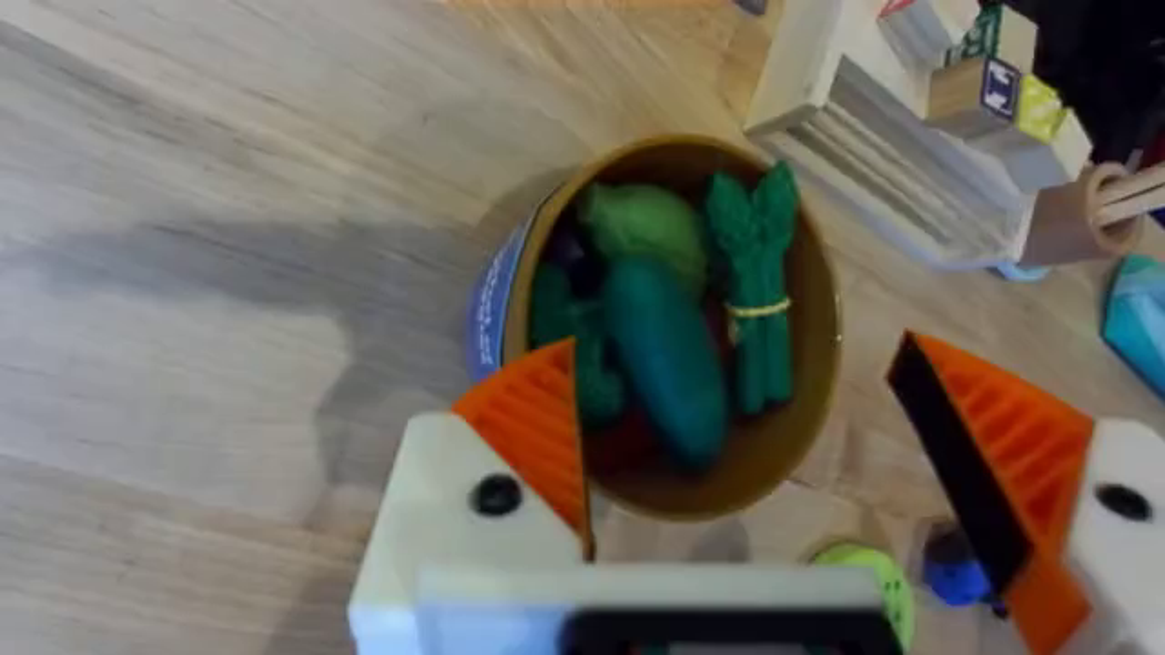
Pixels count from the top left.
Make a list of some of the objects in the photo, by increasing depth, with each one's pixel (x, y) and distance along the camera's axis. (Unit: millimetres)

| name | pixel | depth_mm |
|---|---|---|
| teal plastic object | [659, 335] | 229 |
| teal plastic object | [641, 221] | 242 |
| teal plastic object | [601, 393] | 251 |
| round cardboard container | [761, 452] | 266 |
| wooden alphabet block | [976, 97] | 332 |
| wooden alphabet block | [1003, 33] | 337 |
| wooden alphabet block | [1062, 161] | 363 |
| lime green round toy | [898, 599] | 393 |
| wooden cup | [1065, 228] | 409 |
| blue plastic object | [951, 568] | 411 |
| blue plastic object | [1013, 272] | 453 |
| teal plastic object | [1134, 313] | 500 |

